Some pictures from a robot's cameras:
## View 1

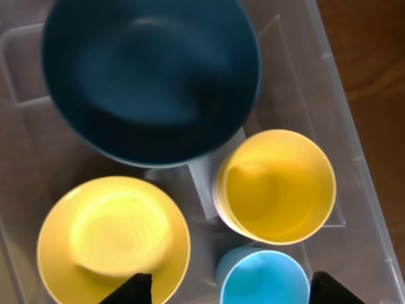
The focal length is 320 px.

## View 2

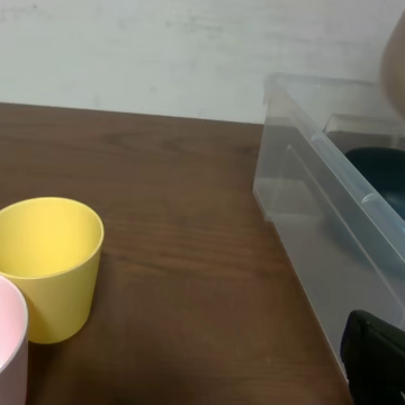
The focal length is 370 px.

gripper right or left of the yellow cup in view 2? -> Right
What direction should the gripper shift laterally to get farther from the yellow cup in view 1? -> Left
